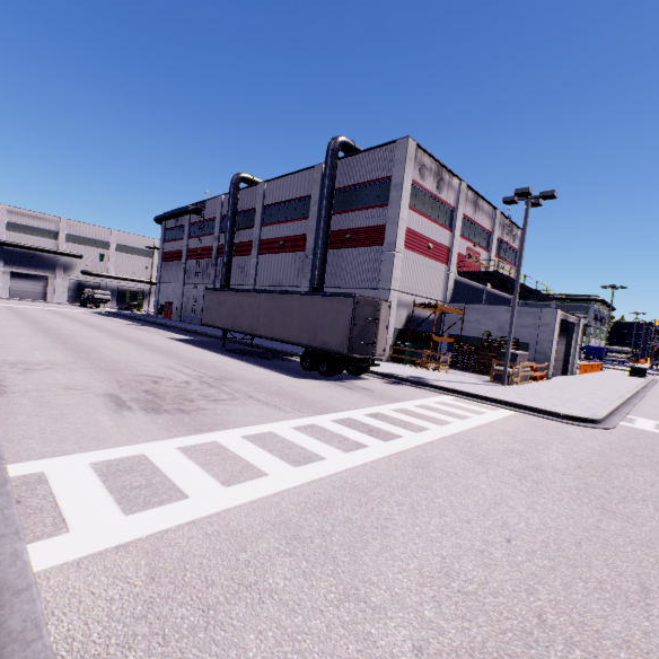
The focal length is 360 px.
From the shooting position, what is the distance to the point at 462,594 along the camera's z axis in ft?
12.5

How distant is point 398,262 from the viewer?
2452 cm

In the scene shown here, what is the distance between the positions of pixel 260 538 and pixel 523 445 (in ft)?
26.1

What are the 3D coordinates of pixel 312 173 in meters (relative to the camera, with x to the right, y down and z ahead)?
(-1.47, -13.16, 30.57)

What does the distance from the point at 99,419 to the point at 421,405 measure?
32.5 feet

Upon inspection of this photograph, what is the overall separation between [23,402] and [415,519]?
9.09 metres

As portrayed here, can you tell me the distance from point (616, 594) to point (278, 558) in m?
3.88

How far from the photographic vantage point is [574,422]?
1283 centimetres

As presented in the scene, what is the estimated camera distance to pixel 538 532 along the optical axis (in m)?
5.26

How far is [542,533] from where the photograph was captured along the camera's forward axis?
17.2 feet

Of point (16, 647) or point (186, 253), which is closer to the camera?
point (16, 647)

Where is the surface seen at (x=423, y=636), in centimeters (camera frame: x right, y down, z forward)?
(85, 277, 322)

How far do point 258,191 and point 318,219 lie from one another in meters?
11.8

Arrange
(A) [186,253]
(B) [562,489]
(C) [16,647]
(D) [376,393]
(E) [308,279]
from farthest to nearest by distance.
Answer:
(A) [186,253] → (E) [308,279] → (D) [376,393] → (B) [562,489] → (C) [16,647]

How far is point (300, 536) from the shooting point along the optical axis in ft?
14.7

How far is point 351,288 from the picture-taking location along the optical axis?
2643 centimetres

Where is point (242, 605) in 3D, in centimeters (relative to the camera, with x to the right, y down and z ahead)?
(-82, 258, 333)

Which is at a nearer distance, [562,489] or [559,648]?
[559,648]

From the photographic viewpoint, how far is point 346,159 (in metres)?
27.8

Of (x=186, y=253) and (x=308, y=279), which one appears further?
(x=186, y=253)

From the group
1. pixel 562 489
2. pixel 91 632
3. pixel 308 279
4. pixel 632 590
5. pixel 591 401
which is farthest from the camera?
pixel 308 279

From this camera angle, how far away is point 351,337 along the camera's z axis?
1613 centimetres

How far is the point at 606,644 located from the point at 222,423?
7.30 m
